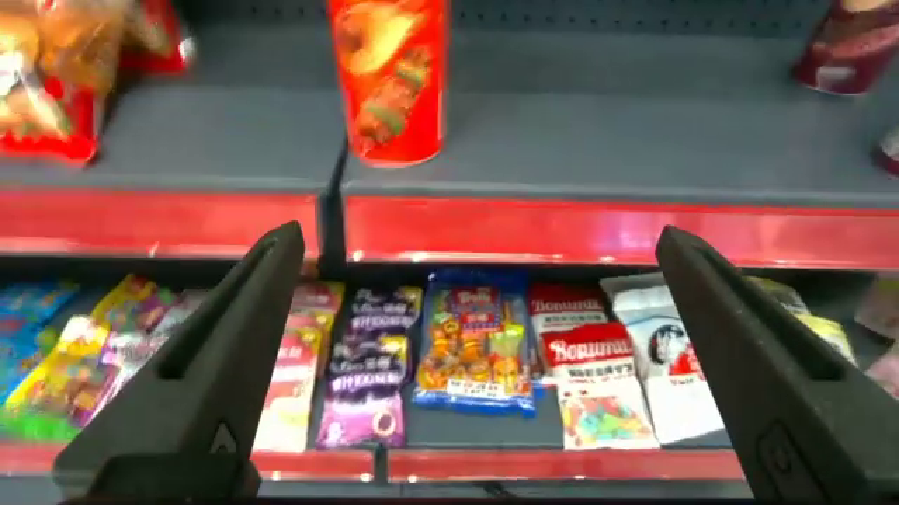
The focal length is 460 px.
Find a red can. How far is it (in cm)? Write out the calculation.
Pixel: (389, 77)
Edge pixels: (342, 82), (443, 82)
Size in the image = 443 - 342 = 101 px
Real size ~ 6.1 cm
Distance = focal length * real size / size in the image = 460 * 6.1 / 101 = 27.8 cm
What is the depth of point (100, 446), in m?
0.07
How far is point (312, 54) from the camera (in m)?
0.43
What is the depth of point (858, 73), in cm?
39.2
